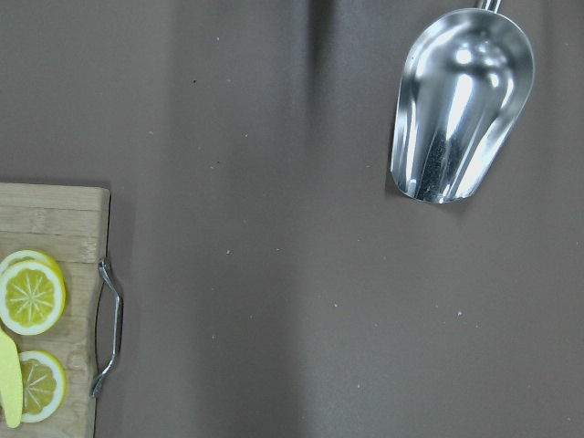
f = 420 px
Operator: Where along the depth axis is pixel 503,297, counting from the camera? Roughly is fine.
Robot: Looking through the camera, pixel 503,297 is about 351 millimeters away.
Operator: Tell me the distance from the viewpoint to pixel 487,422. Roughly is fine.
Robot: Looking through the camera, pixel 487,422 is about 346 millimeters away.
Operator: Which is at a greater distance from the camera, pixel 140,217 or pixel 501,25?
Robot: Looking at pixel 140,217 and pixel 501,25, the one further back is pixel 140,217.
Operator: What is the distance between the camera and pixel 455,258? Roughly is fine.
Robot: Looking through the camera, pixel 455,258 is about 355 millimeters away.
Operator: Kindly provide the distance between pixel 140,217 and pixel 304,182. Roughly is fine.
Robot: The real-world distance between pixel 140,217 and pixel 304,182 is approximately 148 millimeters.
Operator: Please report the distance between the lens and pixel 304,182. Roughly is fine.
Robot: Pixel 304,182 appears at a camera distance of 367 millimeters.
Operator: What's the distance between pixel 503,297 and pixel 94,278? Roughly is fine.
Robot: A straight line from pixel 503,297 to pixel 94,278 would be 344 millimeters long.
